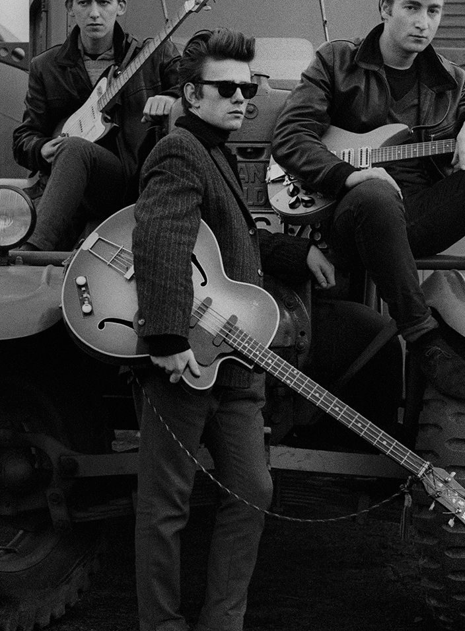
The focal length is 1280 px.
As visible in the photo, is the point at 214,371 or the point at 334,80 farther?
the point at 334,80

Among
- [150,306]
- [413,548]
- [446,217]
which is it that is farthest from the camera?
[413,548]

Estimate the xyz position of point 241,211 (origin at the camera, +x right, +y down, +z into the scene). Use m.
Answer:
(0.03, -0.30, 3.69)

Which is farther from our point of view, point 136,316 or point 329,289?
point 329,289

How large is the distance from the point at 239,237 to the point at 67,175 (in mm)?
857

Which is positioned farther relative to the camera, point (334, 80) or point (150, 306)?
point (334, 80)

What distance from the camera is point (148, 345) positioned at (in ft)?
11.1

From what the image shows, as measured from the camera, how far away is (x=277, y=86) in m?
5.17

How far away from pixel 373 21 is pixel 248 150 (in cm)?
152

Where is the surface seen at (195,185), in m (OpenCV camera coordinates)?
(-0.10, -0.36, 3.52)

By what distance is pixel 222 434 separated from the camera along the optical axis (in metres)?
3.61

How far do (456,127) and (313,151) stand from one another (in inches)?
20.0

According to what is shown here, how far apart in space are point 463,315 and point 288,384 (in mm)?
661

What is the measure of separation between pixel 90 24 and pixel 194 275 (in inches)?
62.4

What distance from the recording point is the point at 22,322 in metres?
3.79

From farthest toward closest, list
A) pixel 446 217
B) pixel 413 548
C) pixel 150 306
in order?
pixel 413 548 → pixel 446 217 → pixel 150 306

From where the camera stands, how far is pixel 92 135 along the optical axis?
4.58 metres

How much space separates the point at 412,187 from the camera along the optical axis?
4.21 meters

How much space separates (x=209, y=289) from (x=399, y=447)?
715mm

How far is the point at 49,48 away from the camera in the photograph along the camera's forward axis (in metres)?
5.52

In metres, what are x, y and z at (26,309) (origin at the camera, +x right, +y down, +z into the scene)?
(-0.62, -0.02, 3.80)

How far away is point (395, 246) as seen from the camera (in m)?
3.69

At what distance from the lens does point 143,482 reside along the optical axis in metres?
3.59
